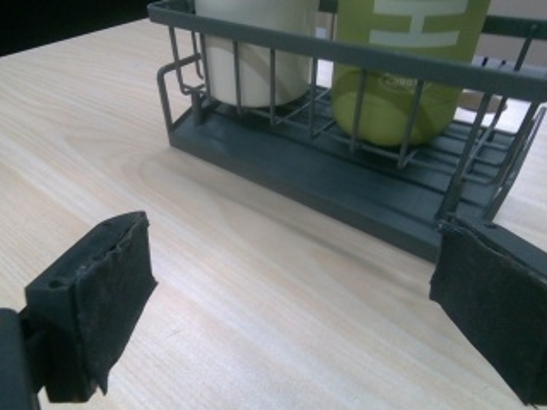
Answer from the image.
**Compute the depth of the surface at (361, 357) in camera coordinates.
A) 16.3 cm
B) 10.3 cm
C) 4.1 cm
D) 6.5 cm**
A

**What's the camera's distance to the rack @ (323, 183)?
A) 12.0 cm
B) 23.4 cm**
B

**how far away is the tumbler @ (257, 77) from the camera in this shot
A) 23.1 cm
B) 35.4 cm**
A

